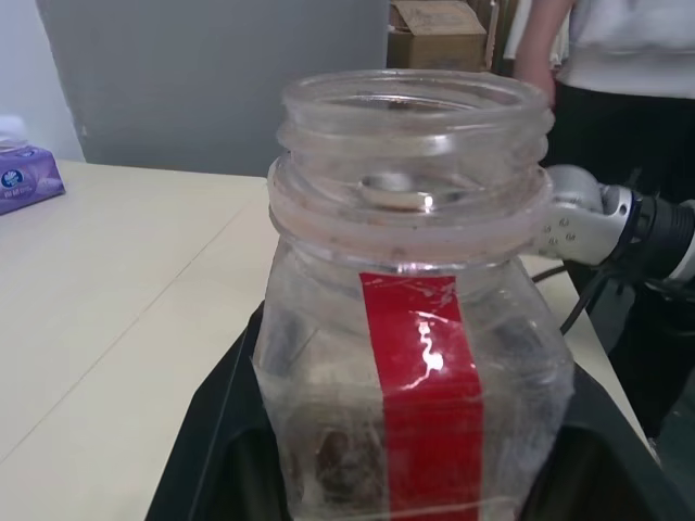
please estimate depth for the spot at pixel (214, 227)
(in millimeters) 517 mm
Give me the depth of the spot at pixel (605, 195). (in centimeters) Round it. 29 cm
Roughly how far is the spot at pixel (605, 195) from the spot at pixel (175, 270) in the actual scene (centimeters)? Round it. 38 cm
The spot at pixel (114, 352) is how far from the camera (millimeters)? 333 mm
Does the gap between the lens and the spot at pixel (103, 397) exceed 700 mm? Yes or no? no
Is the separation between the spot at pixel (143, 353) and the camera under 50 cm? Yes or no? yes
